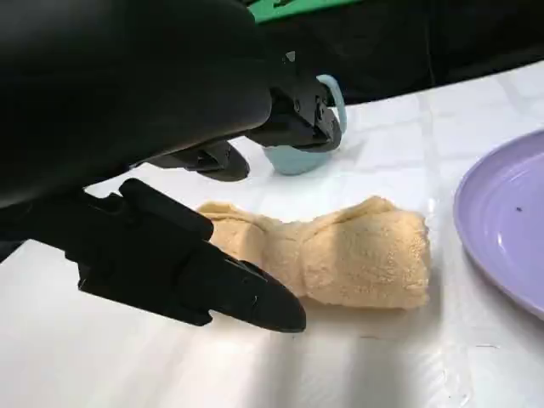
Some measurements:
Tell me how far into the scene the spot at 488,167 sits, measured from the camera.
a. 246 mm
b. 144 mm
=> a
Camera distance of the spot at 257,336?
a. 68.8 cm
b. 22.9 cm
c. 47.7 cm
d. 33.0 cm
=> b
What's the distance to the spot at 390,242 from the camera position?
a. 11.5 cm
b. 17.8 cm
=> b
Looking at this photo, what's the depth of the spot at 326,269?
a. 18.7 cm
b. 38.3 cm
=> a
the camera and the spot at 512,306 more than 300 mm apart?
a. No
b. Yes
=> a
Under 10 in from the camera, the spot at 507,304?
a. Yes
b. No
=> a
